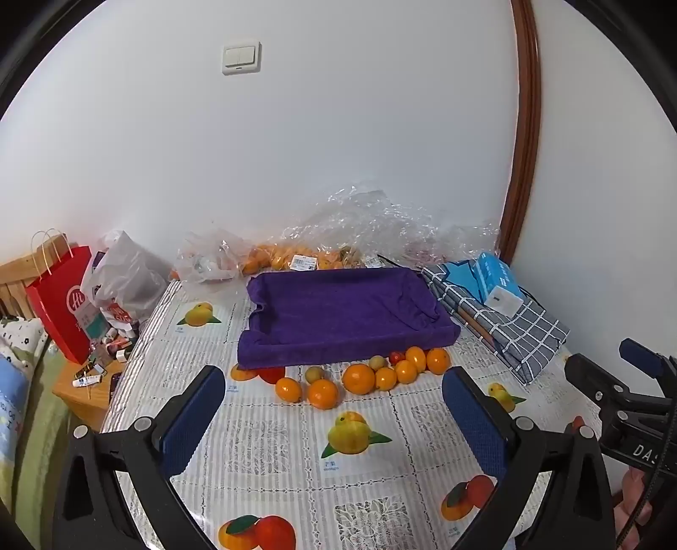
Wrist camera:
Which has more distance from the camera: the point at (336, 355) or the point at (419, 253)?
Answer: the point at (419, 253)
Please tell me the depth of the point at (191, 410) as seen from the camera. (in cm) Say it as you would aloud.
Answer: seven centimetres
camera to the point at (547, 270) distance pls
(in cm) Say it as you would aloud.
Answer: fifty-eight centimetres
